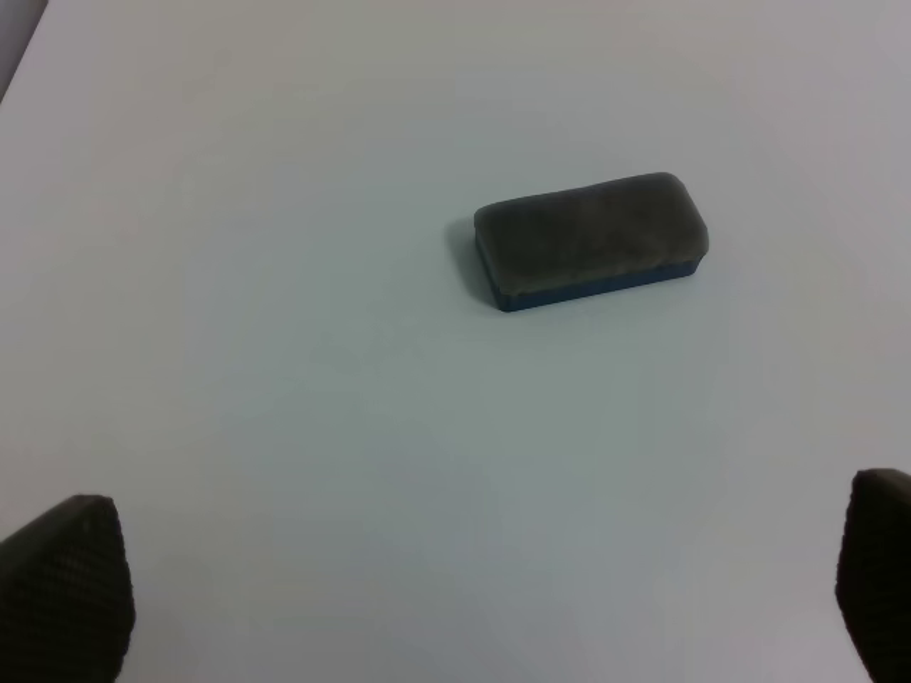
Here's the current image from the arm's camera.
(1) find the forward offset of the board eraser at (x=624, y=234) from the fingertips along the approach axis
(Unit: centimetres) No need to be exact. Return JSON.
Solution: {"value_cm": 32}
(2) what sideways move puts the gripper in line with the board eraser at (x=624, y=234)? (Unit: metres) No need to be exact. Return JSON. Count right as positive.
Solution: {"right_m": 0.08}
